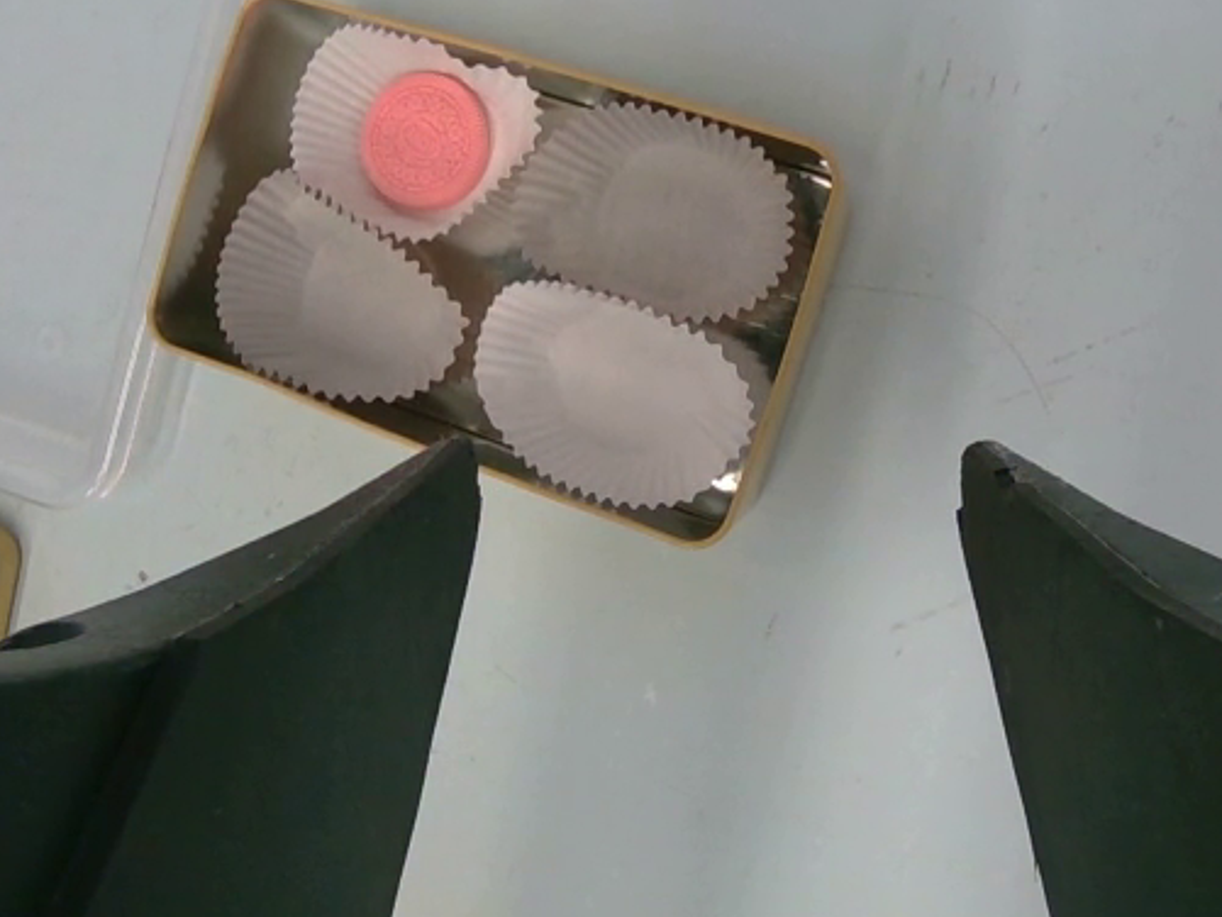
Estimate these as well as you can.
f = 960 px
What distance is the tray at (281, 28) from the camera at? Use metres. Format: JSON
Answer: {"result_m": 0.293}
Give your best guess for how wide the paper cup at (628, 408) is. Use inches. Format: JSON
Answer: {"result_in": 2.2}
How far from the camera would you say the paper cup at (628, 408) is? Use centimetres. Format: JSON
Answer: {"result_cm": 28.5}
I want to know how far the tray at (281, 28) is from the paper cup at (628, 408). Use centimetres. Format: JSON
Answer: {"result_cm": 16.0}
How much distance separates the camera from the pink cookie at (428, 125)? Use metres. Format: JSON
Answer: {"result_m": 0.302}
